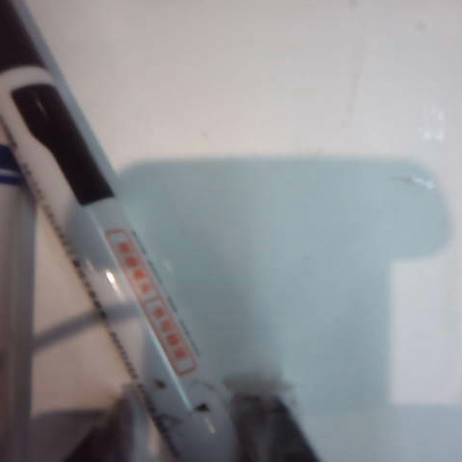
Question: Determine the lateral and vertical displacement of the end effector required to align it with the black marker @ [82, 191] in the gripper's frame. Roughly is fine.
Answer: 3 cm to the left / 4 cm up.

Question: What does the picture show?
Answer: A blurry close-up of a white and black pen or marker near dark gripper tips, with a pale blue-grey shape on a whitish surface behind it.

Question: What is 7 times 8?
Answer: It's 56.

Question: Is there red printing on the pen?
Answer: Yes, there is.

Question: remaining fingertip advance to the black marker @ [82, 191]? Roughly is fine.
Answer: 2 cm.

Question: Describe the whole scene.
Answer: A white and black pen or marker with red printing lies diagonally on the left side of a pale surface. Behind it is a large, pale blue-grey shape with rounded upper corners. Dark, blurry gripper tips show at the bottom edge.

